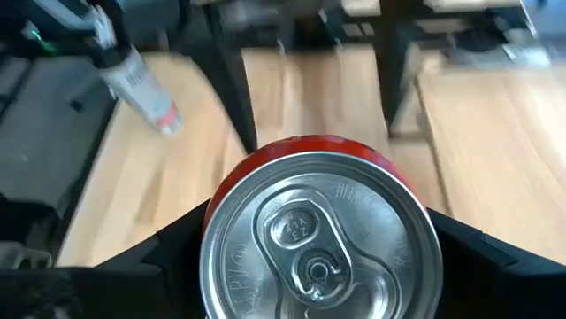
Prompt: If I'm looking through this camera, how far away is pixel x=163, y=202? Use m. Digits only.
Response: 0.443

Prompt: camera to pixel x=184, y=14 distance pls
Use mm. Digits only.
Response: 146

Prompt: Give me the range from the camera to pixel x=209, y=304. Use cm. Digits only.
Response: 6.9

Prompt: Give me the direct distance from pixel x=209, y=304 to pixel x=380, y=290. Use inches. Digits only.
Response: 1.7

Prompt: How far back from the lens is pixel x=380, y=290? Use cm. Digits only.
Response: 7.1

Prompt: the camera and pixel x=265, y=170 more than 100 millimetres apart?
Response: no

